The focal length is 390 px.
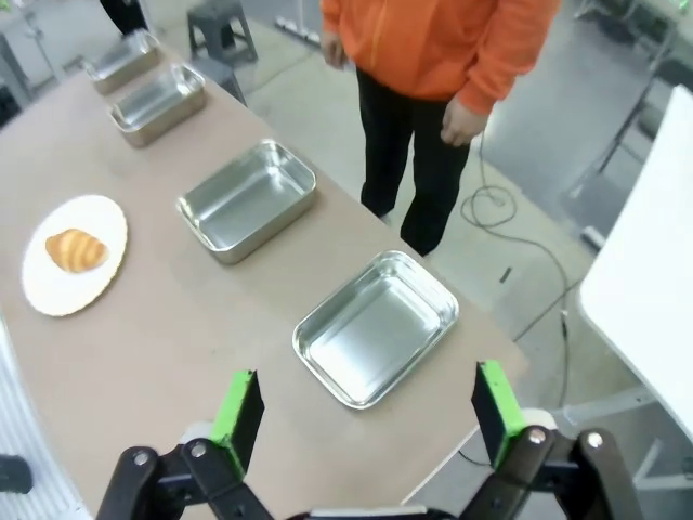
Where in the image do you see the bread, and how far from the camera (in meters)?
(76, 249), 0.504 meters

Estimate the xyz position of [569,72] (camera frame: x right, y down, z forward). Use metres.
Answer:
(1.629, -1.440, 2.280)

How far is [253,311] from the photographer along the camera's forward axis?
508 millimetres

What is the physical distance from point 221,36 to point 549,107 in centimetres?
205.7

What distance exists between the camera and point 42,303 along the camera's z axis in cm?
48.5

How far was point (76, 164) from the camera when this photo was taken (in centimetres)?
62.9

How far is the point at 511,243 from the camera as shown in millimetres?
1604

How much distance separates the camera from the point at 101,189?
0.601 metres

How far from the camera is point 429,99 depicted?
30.58 inches

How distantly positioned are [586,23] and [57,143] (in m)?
4.233

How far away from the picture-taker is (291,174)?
1.947ft

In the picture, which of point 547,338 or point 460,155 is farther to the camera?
point 547,338

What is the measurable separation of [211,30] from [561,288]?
7.224ft

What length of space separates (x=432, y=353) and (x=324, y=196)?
28.5cm

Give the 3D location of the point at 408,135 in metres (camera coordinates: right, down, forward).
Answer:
(0.194, -0.417, 1.171)

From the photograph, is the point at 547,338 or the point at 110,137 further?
the point at 547,338

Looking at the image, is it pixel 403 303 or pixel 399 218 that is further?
pixel 399 218

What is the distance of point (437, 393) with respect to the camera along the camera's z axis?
0.464 m
